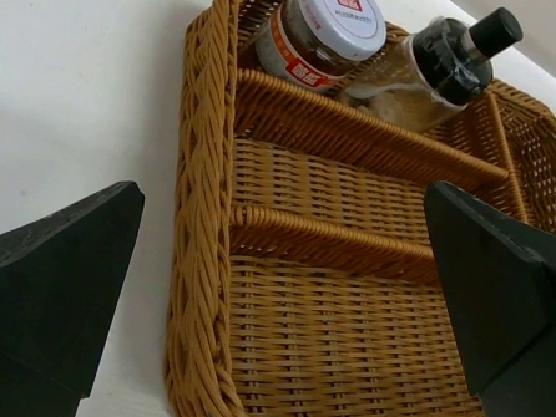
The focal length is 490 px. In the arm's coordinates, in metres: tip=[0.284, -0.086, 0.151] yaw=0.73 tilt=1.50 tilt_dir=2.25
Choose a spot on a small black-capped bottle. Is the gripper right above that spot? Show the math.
Small black-capped bottle: pixel (428, 76)
Where the gripper would land: (129, 300)
Error right in the image ≈ 0.137 m
Error up in the image ≈ 0.144 m
Image right, in the arm's axes = (cos(yaw), sin(yaw)) = (cos(0.73), sin(0.73)) = (0.745, 0.667)
Image up, in the arm's axes = (-sin(yaw), cos(yaw)) = (-0.667, 0.745)
Move = error right · image right + error up · image up = 0.137 · (0.745, 0.667) + 0.144 · (-0.667, 0.745) = (0.006, 0.199) m
Target = tip + move = (0.284, -0.086) + (0.006, 0.199) = (0.290, 0.113) m
Length of the move = √(0.006² + 0.199²) = 0.199 m
Lined up (within 0.02 m)? 0.199 ≥ 0.02, so no
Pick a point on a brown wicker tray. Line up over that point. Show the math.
Brown wicker tray: pixel (309, 324)
Where the gripper would land: (129, 300)
Error right in the image ≈ 0.107 m
Error up in the image ≈ 0.002 m
Image right, in the arm's axes = (cos(yaw), sin(yaw)) = (cos(0.73), sin(0.73)) = (0.745, 0.667)
Image up, in the arm's axes = (-sin(yaw), cos(yaw)) = (-0.667, 0.745)
Move = error right · image right + error up · image up = 0.107 · (0.745, 0.667) + 0.002 · (-0.667, 0.745) = (0.078, 0.073) m
Target = tip + move = (0.284, -0.086) + (0.078, 0.073) = (0.362, -0.013) m
Length of the move = √(0.078² + 0.073²) = 0.107 m
Lined up before the move (within 0.02 m)? 0.107 ≥ 0.02, so no
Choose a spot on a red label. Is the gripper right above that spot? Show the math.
Red label: pixel (345, 0)
Where the gripper would land: (129, 300)
Error right in the image ≈ 0.064 m
Error up in the image ≈ 0.163 m
Image right, in the arm's axes = (cos(yaw), sin(yaw)) = (cos(0.73), sin(0.73)) = (0.745, 0.667)
Image up, in the arm's axes = (-sin(yaw), cos(yaw)) = (-0.667, 0.745)
Move = error right · image right + error up · image up = 0.064 · (0.745, 0.667) + 0.163 · (-0.667, 0.745) = (-0.061, 0.164) m
Target = tip + move = (0.284, -0.086) + (-0.061, 0.164) = (0.223, 0.078) m
Length of the move = √((-0.061)² + 0.164²) = 0.175 m
Lined up (within 0.02 m)? 0.175 ≥ 0.02, so no
